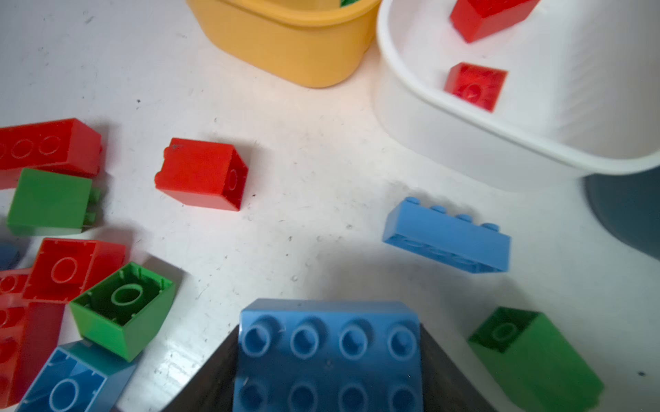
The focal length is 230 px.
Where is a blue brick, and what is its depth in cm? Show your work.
Pixel: (328, 356)
Edges: (238, 355), (420, 355)
Size in the image = 420 - 238 = 182 px
True size ≈ 5.7 cm
Distance from the camera = focal length · true size / size in the image = 230 · 5.7 / 182 = 7.2 cm
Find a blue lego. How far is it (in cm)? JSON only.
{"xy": [473, 248], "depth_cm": 12.7}
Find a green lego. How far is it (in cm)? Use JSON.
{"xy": [120, 311], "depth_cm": 12.4}
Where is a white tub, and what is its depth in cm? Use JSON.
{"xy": [574, 121], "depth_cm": 17.2}
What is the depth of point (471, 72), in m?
0.155
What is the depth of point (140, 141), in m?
0.175
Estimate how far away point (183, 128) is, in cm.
17.9
